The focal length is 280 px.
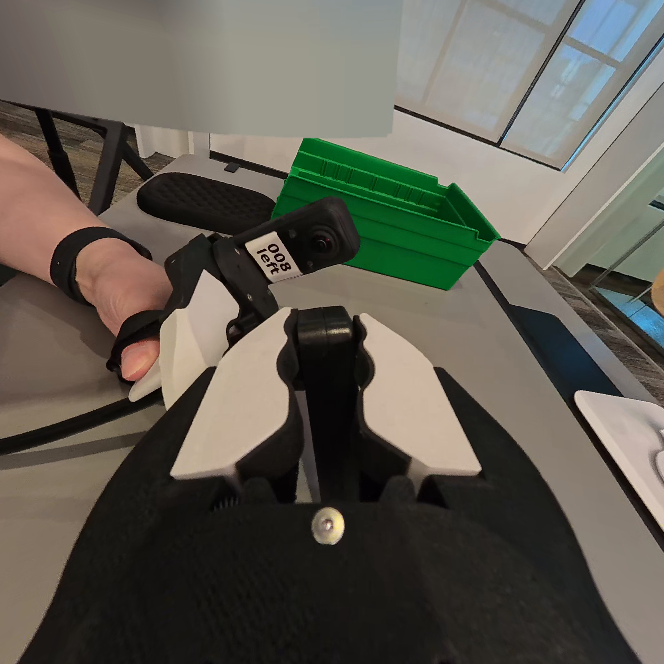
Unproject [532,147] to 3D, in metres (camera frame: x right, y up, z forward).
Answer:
(1.809, 1.662, 2.514)

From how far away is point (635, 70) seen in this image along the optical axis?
7.110 feet

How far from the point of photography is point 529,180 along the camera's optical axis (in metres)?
2.65

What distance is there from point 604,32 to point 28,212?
11.627ft

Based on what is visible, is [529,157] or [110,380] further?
[529,157]

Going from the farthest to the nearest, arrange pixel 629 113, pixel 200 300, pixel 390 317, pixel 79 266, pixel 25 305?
pixel 629 113, pixel 390 317, pixel 25 305, pixel 79 266, pixel 200 300

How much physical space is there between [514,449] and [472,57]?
10.161 ft

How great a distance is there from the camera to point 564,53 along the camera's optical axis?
2.10 metres

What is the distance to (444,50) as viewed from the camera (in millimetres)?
2076

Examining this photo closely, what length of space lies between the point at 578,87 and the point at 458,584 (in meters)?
3.55

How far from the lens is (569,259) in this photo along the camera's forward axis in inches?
114.61

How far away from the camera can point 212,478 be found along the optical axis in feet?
0.20

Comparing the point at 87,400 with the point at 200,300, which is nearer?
the point at 200,300

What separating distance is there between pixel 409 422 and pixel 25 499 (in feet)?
0.70

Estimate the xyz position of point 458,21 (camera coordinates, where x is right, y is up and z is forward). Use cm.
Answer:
(89.5, 220.1, 197.4)

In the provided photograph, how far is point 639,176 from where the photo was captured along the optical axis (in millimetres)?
2358

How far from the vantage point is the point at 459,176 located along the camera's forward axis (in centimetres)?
261.4

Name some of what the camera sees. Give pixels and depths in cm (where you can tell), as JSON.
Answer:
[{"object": "grey table", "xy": [467, 341], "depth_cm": 36.1}, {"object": "white tray", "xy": [625, 431], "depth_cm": 31.9}, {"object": "green bin", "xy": [395, 222], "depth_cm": 35.2}, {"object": "black power strip", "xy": [325, 330], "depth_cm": 11.6}, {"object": "black cord", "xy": [72, 427]}]
